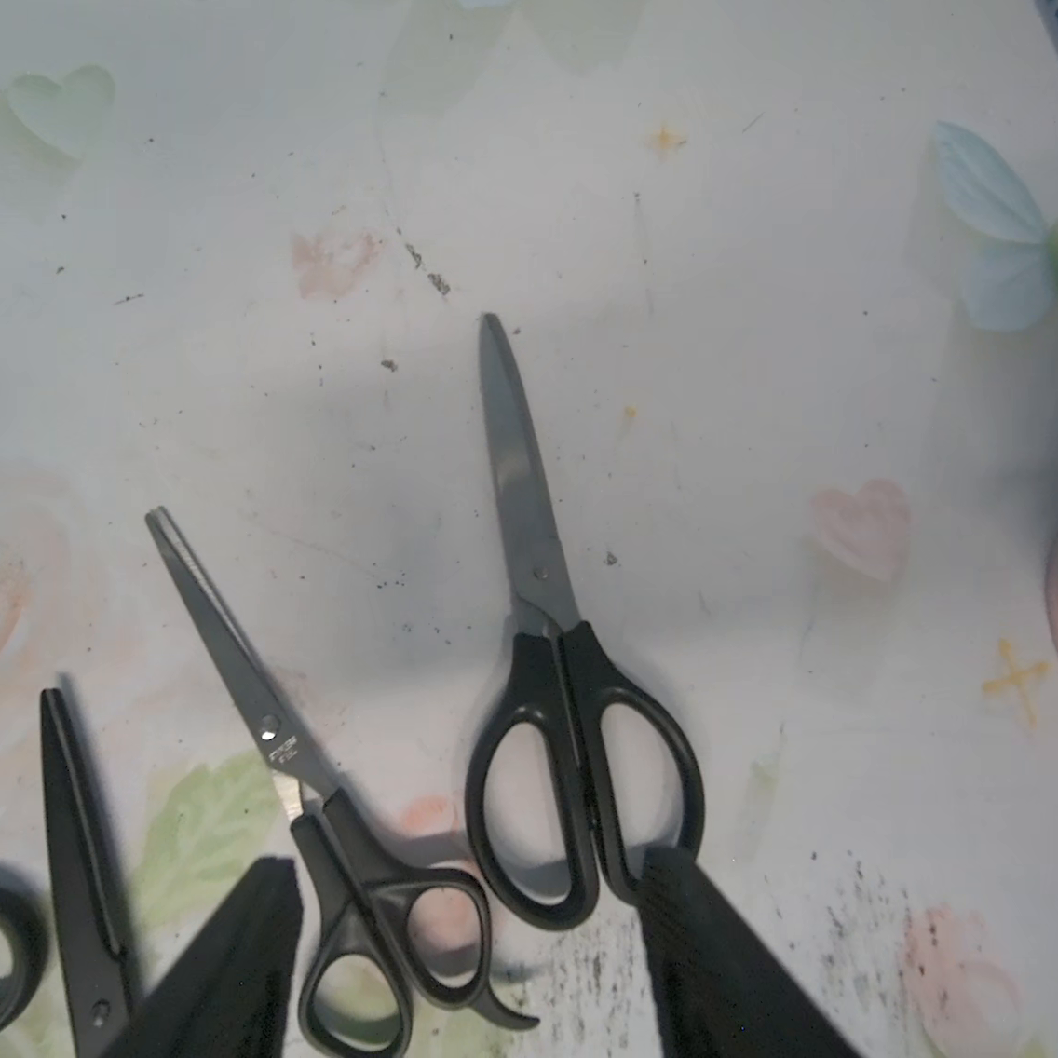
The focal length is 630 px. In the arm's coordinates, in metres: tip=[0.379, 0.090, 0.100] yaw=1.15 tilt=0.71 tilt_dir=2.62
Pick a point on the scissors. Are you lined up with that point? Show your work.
Scissors: at (565, 683)
Spot straight below the gripper: (424, 779)
Gap right in the image ~ 0.041 m
Gap up in the image ~ 0.026 m
Image right, in the arm's axes = (cos(yaw), sin(yaw)) = (cos(1.15), sin(1.15)) = (0.408, 0.913)
Image up, in the arm's axes = (-sin(yaw), cos(yaw)) = (-0.913, 0.408)
Move = gap right * image right + gap up * image up = 0.041 * (0.408, 0.913) + 0.026 * (-0.913, 0.408) = (-0.007, 0.048) m
Target = tip + move = (0.379, 0.090) + (-0.007, 0.048) = (0.372, 0.138) m
Length of the move = sqrt((-0.007)**2 + 0.048**2) = 0.049 m
Lined up (within 0.02 m)? 0.049 >= 0.02, so no
